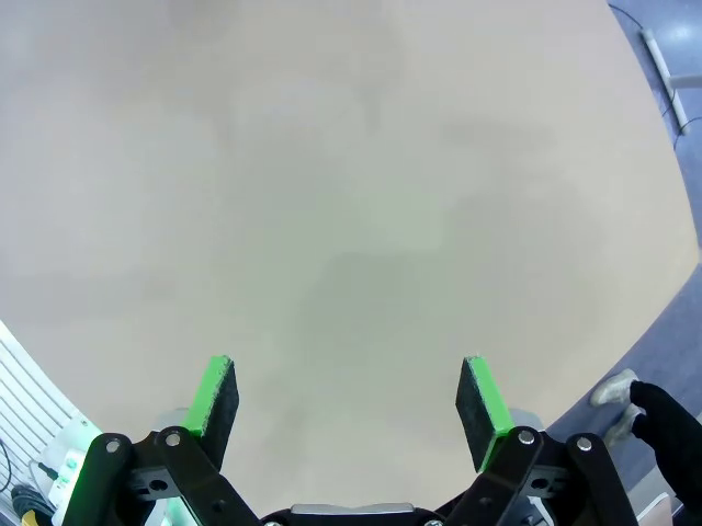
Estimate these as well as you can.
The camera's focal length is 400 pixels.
The range from the camera to point (195, 49) is 220 mm.
The camera is separated from point (174, 375) by 275 mm.
The distance between the camera and point (214, 100) comes out to 231 mm.
Depth-wise, of point (542, 406) and point (574, 73), the nearer is point (574, 73).
Looking through the camera, point (364, 422) is about 313 mm away.
The real-world distance between point (214, 100) and point (195, 49) is approximately 39 mm.
Between point (174, 375) and point (364, 422), the distance is 157 mm.
